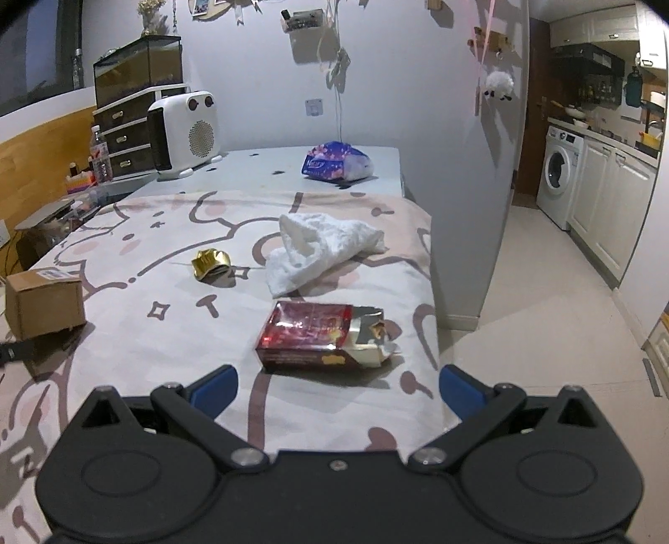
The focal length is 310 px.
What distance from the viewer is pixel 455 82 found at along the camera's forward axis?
2.474 ft

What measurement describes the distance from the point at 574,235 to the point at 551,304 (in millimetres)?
1106

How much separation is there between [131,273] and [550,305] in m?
1.764

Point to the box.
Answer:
[44,304]

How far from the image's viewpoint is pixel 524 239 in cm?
199.7

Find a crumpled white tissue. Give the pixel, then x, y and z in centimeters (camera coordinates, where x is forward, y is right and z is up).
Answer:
(322,247), at (29.7, -1.8, 4.1)

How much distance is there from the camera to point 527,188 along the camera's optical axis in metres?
2.687

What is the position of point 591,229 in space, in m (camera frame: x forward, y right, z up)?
(1.705, 1.834, 0.452)

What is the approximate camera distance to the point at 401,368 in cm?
22.3

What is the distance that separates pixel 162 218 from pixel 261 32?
0.760m

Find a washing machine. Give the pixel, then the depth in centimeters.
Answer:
(558, 176), 209.3 centimeters

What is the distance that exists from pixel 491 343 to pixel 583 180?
1.702 meters

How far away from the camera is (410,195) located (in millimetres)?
1015

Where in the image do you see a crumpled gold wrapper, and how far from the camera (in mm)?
(210, 264), 314 mm

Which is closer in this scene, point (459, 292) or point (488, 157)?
point (488, 157)

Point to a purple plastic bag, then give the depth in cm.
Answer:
(337,165), 57.0 cm

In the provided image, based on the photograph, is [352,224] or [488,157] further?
[488,157]

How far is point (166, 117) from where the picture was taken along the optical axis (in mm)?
618

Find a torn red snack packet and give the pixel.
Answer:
(318, 335)

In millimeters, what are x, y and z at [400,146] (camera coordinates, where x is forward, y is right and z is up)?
(923, 190, 467)

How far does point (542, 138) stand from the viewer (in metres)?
2.364

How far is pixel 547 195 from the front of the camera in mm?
2331

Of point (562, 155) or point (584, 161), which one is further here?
point (562, 155)
